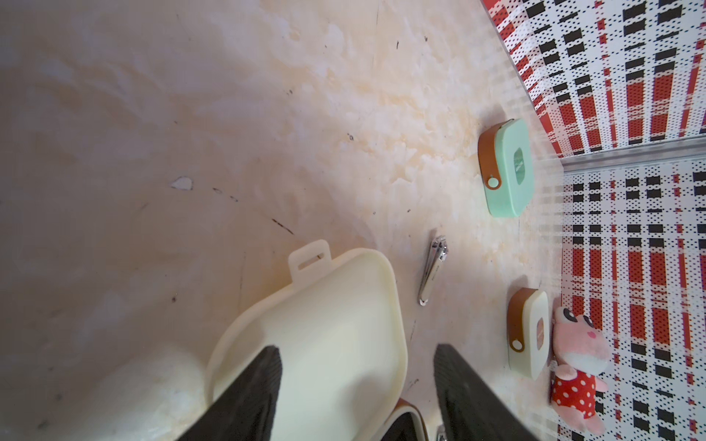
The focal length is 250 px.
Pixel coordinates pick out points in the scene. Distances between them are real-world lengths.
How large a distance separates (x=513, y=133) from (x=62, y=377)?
387 millimetres

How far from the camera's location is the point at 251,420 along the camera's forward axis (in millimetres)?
72

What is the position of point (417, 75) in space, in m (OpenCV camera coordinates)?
(0.054, -0.117, 0.217)

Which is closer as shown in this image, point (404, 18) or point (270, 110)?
point (270, 110)

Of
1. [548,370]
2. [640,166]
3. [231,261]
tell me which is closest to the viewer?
[231,261]

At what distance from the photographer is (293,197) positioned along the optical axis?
135 mm

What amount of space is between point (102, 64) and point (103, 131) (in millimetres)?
22

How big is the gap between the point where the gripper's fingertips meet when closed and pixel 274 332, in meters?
0.050

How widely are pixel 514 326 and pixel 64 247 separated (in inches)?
16.83

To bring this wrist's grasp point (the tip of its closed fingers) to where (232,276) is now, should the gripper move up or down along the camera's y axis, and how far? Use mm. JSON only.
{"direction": "up", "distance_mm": 25}

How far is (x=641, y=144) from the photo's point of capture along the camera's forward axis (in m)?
0.589

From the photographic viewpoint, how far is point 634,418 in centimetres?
52.6

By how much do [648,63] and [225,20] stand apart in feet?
2.125

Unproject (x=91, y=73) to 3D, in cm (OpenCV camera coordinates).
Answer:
(-9.2, -4.7, 8.5)

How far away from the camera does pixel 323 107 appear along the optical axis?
149mm

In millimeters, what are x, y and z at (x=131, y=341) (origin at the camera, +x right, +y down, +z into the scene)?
(-82, 42, 91)

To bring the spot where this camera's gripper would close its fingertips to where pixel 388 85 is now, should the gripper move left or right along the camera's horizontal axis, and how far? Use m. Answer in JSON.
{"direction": "right", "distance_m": 0.025}

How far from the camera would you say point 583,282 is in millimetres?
633

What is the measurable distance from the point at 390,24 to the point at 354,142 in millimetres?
101

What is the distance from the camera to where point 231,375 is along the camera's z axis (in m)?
0.109

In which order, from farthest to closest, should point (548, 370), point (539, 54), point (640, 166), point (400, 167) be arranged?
point (640, 166)
point (548, 370)
point (539, 54)
point (400, 167)

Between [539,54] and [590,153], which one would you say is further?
[590,153]

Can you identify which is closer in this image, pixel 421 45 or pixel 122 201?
pixel 122 201

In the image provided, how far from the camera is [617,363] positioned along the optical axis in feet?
1.840

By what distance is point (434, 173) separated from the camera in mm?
231

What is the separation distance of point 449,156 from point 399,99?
0.084 meters

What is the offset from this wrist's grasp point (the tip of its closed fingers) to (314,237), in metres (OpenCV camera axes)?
(-0.024, -0.040, 0.048)
